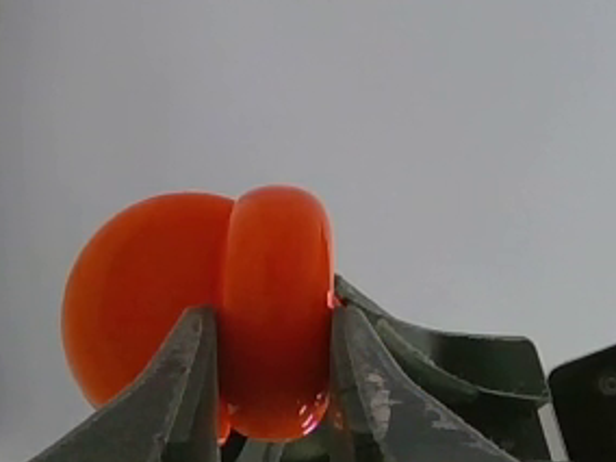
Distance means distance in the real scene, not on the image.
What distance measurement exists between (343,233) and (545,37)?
0.929ft

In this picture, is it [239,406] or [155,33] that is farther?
[155,33]

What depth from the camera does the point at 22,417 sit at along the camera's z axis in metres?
0.81

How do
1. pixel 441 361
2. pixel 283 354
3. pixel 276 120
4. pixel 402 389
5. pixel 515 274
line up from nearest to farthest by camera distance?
pixel 402 389
pixel 283 354
pixel 441 361
pixel 276 120
pixel 515 274

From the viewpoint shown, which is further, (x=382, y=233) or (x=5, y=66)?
(x=382, y=233)

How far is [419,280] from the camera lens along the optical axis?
86.8cm

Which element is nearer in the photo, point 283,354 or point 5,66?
point 283,354

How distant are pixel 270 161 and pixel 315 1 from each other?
15.8cm

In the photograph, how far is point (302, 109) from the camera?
813 mm

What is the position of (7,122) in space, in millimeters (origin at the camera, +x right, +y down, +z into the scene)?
(-274, -99, 760)

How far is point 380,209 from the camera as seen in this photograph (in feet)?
2.78

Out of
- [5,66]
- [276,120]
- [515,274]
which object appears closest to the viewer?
[5,66]

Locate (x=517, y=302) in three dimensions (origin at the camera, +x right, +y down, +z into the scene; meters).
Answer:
(0.219, 0.075, 0.896)

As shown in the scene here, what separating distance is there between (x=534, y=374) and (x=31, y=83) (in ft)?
2.03

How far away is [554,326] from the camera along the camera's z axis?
2.985ft

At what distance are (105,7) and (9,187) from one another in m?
0.19

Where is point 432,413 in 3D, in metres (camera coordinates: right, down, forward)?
(0.014, 0.021, 0.097)

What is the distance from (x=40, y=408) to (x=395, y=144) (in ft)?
1.41

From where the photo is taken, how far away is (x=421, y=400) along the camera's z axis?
10.1cm

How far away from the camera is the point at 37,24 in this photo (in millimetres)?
753

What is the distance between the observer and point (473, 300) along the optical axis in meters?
0.89

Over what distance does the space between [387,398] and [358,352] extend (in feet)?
0.06

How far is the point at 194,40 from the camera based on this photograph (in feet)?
2.57
